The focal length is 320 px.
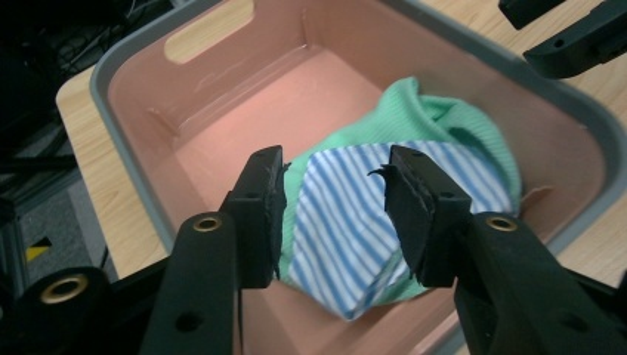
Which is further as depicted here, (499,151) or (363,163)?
(363,163)

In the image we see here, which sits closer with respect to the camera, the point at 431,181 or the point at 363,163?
the point at 431,181

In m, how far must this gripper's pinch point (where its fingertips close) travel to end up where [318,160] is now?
0.110

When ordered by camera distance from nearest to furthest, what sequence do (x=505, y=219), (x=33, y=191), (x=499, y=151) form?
1. (x=505, y=219)
2. (x=499, y=151)
3. (x=33, y=191)

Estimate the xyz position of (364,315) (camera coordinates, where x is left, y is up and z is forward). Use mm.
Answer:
(-31, -85, 198)

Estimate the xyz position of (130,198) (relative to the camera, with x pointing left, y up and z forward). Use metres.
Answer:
(0.154, -0.018, 0.270)

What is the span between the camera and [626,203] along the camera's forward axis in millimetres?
207

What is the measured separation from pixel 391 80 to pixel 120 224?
0.812 ft

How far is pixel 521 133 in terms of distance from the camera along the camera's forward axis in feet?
0.593

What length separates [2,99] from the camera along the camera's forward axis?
1.093m

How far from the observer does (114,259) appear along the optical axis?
246 mm

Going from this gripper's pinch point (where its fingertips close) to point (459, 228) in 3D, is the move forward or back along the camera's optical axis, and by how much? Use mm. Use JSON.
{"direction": "back", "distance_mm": 33}

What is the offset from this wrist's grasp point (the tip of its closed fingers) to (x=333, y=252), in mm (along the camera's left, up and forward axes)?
(-2, -42, 77)

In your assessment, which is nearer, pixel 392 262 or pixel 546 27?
pixel 392 262

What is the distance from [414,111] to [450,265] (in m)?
0.152

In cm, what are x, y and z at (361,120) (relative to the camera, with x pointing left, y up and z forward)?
(-3.5, 4.2, 23.3)

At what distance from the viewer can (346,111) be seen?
0.270 metres

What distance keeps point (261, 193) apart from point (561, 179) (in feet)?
0.549

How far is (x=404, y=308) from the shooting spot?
0.197 meters

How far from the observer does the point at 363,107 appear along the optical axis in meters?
0.269

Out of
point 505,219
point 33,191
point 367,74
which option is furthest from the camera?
point 33,191

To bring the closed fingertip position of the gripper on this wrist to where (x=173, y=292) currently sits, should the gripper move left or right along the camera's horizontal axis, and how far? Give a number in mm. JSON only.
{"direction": "left", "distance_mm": 34}

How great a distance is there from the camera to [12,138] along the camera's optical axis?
1.168 meters

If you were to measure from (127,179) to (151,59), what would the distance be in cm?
10.6

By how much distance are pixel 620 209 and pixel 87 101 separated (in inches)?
18.37

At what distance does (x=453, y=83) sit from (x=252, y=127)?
0.532 feet

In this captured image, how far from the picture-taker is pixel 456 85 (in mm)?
201
